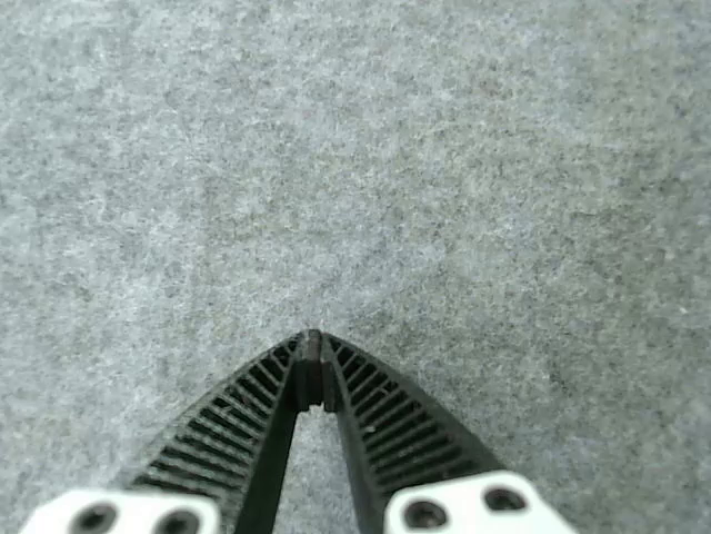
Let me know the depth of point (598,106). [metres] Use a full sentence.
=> The camera is separated from point (598,106) by 0.136 m.
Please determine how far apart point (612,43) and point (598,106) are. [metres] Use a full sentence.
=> Measured point to point, point (612,43) and point (598,106) are 0.018 m apart.
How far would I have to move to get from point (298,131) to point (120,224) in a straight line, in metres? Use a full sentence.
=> The real-world distance between point (298,131) and point (120,224) is approximately 0.060 m.
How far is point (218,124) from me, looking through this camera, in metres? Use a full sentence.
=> Measured from the camera, point (218,124) is 0.149 m away.
